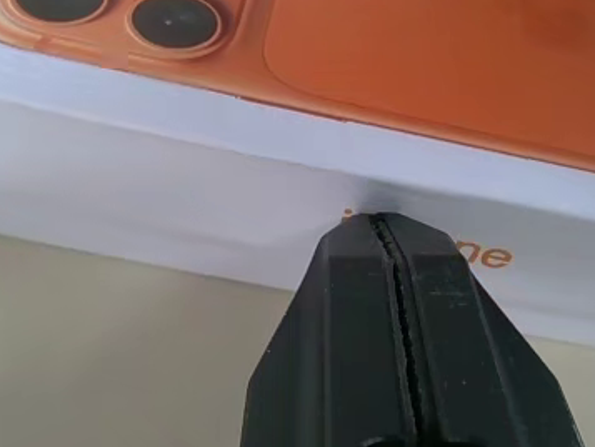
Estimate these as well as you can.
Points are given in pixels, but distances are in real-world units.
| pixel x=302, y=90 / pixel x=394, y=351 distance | 0.05 metres |
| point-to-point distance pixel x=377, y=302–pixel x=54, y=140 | 0.05 metres |
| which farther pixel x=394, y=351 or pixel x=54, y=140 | pixel x=54, y=140 |
